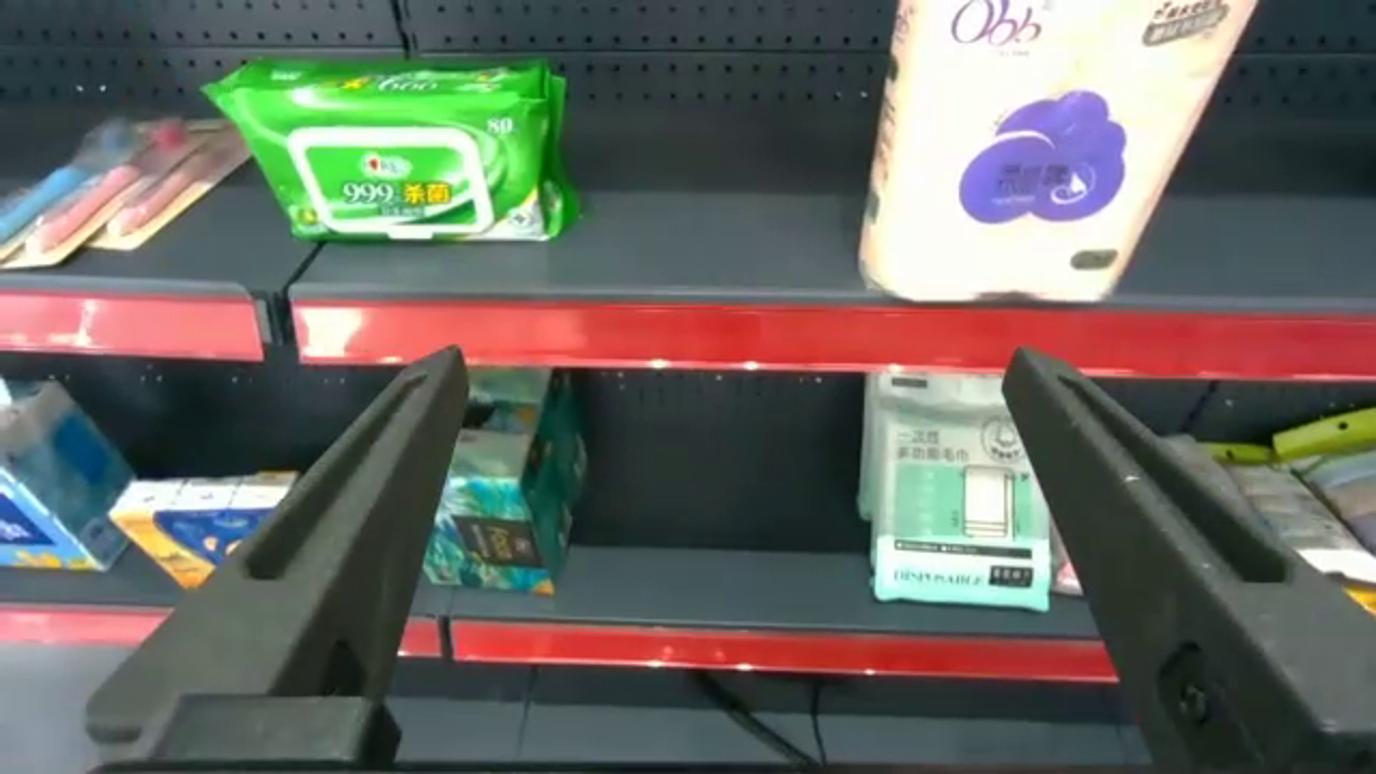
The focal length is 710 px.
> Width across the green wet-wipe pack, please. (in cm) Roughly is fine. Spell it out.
eleven centimetres
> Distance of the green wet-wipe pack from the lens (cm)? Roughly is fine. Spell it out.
forty-two centimetres
